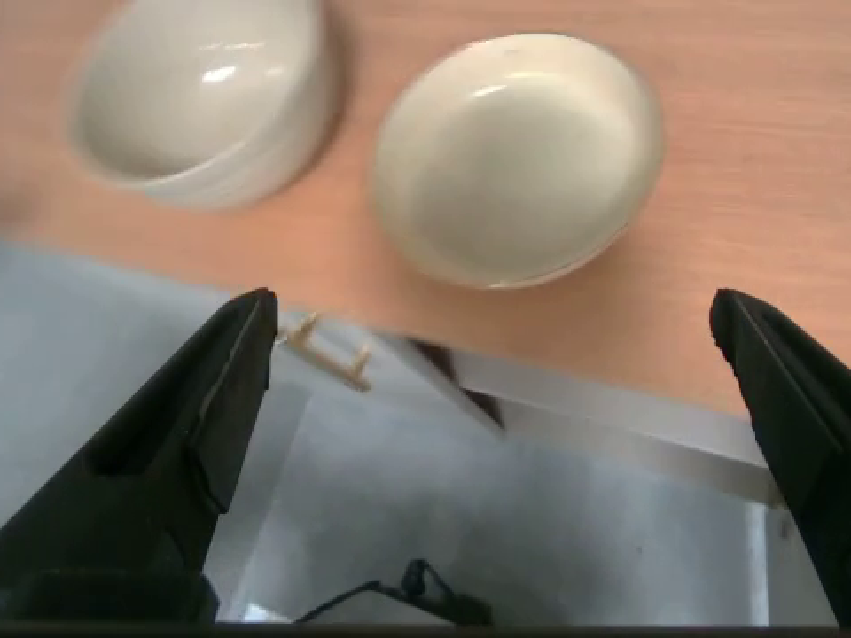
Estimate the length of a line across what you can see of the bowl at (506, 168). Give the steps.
Actual span: about 15.1 cm
Edges: (412, 263), (616, 59)
Apparent span = sqrt((616 - 412)^2 + (263 - 59)^2) = 288 px
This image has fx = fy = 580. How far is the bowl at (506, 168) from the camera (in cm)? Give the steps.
Depth = focal length * actual span / apparent span = 580 * 15.1 / 288 = 30.4 cm
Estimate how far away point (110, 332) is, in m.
0.680
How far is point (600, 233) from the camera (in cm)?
29.0
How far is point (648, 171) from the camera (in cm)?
28.3
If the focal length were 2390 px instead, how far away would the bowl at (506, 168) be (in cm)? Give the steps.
Depth = focal length * actual span / apparent span = 2390 * 15.1 / 288 = 125.3 cm
